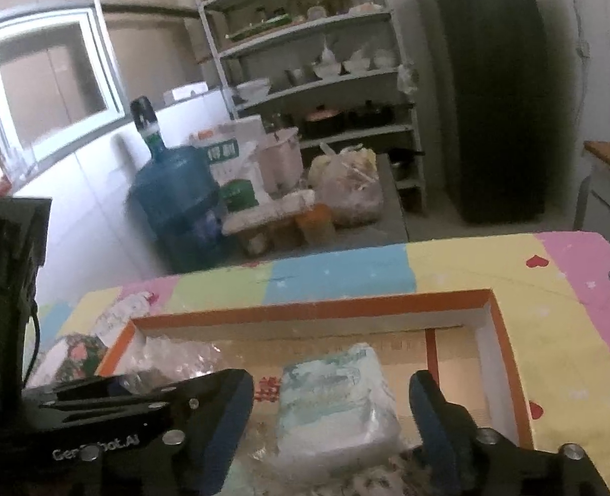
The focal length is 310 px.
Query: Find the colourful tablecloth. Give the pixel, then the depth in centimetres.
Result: (591, 333), 13.6 centimetres
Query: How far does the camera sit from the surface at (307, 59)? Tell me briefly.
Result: The surface at (307, 59) sits 170.1 centimetres from the camera.
